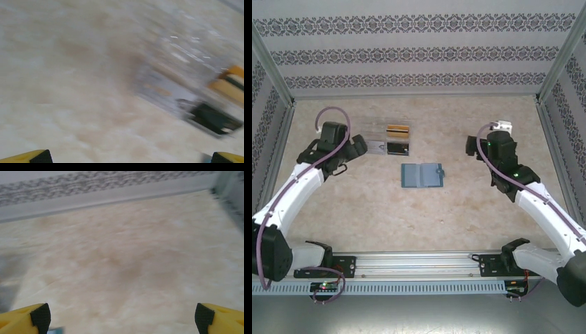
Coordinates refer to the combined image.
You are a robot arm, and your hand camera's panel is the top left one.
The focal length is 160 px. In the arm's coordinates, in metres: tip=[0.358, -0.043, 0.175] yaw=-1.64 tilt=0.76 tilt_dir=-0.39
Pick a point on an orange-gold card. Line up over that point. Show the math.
Orange-gold card: at (240, 86)
Where the gripper would land: (99, 148)
Offset right in the picture ≈ 0.180 m
Offset up in the picture ≈ 0.087 m
Picture right, in the arm's axes = (cos(yaw), sin(yaw)) = (cos(-1.64), sin(-1.64)) = (-0.069, -0.998)
Picture up, in the arm's axes = (-sin(yaw), cos(yaw)) = (0.998, -0.069)
Move = offset right · picture right + offset up · picture up = 0.180 · (-0.069, -0.998) + 0.087 · (0.998, -0.069) = (0.074, -0.186) m
Goal = tip + move = (0.358, -0.043) + (0.074, -0.186) = (0.432, -0.229) m
Distance to move = √(0.074² + (-0.186)²) = 0.200 m
Lined up to begin with (within 0.02 m)? 0.200 ≥ 0.02, so no
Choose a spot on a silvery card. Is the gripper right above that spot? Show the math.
Silvery card: at (165, 87)
Where the gripper would land: (99, 148)
Offset right in the picture ≈ 0.092 m
Offset up in the picture ≈ 0.092 m
Picture right, in the arm's axes = (cos(yaw), sin(yaw)) = (cos(-1.64), sin(-1.64)) = (-0.069, -0.998)
Picture up, in the arm's axes = (-sin(yaw), cos(yaw)) = (0.998, -0.069)
Move = offset right · picture right + offset up · picture up = 0.092 · (-0.069, -0.998) + 0.092 · (0.998, -0.069) = (0.085, -0.098) m
Goal = tip + move = (0.358, -0.043) + (0.085, -0.098) = (0.443, -0.141) m
Distance to move = √(0.085² + (-0.098)²) = 0.130 m
Lined up (within 0.02 m)? 0.130 ≥ 0.02, so no
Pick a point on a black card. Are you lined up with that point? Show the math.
Black card: at (213, 119)
Where the gripper would land: (99, 148)
Offset right in the picture ≈ 0.178 m
Offset up in the picture ≈ 0.048 m
Picture right, in the arm's axes = (cos(yaw), sin(yaw)) = (cos(-1.64), sin(-1.64)) = (-0.069, -0.998)
Picture up, in the arm's axes = (-sin(yaw), cos(yaw)) = (0.998, -0.069)
Move = offset right · picture right + offset up · picture up = 0.178 · (-0.069, -0.998) + 0.048 · (0.998, -0.069) = (0.036, -0.181) m
Goal = tip + move = (0.358, -0.043) + (0.036, -0.181) = (0.394, -0.224) m
Distance to move = √(0.036² + (-0.181)²) = 0.185 m
Lined up (within 0.02 m)? 0.185 ≥ 0.02, so no
